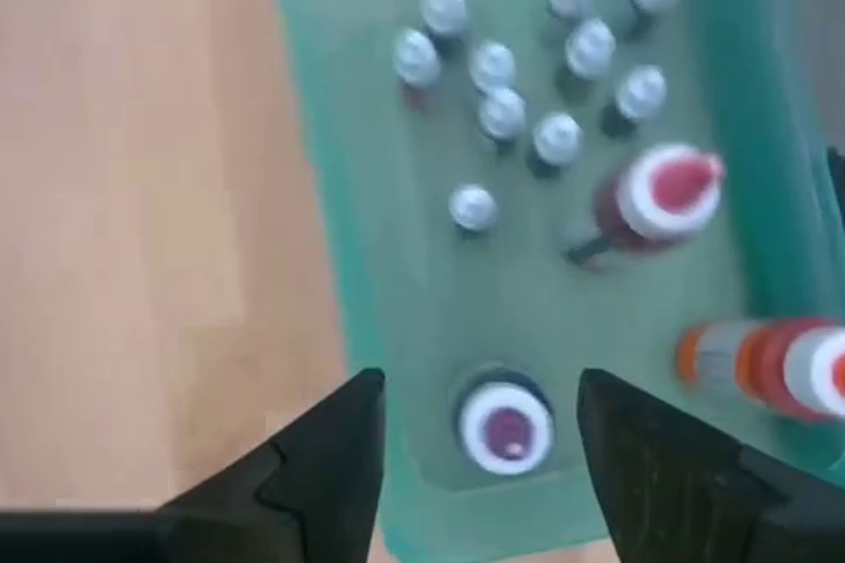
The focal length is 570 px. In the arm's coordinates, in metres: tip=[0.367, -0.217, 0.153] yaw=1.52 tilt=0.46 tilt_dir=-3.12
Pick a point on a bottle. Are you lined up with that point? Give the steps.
Bottle: at (810, 368)
Where the gripper would land: (451, 382)
Gap right in the picture ~ 0.106 m
Gap up in the picture ~ 0.007 m
Picture right, in the arm's axes = (cos(yaw), sin(yaw)) = (cos(1.52), sin(1.52)) = (0.051, 0.999)
Picture up, in the arm's axes = (-sin(yaw), cos(yaw)) = (-0.999, 0.051)
Move = gap right * picture right + gap up * picture up = 0.106 * (0.051, 0.999) + 0.007 * (-0.999, 0.051) = (-0.002, 0.106) m
Target = tip + move = (0.367, -0.217) + (-0.002, 0.106) = (0.365, -0.111) m
Distance to move = sqrt((-0.002)**2 + 0.106**2) = 0.106 m
Lined up (within 0.02 m)? 0.106 >= 0.02, so no
